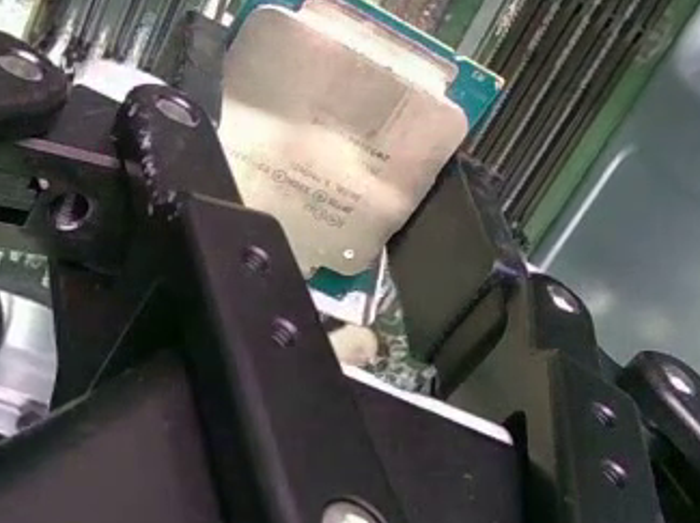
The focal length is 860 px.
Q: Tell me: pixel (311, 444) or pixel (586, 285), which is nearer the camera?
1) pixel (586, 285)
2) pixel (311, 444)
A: 2
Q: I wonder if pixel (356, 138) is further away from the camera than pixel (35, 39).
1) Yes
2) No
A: 2
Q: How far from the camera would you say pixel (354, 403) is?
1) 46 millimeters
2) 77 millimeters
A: 2
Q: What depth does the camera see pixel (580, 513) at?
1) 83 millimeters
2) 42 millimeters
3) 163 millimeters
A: 1
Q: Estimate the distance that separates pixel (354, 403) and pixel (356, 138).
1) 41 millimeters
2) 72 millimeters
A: 2
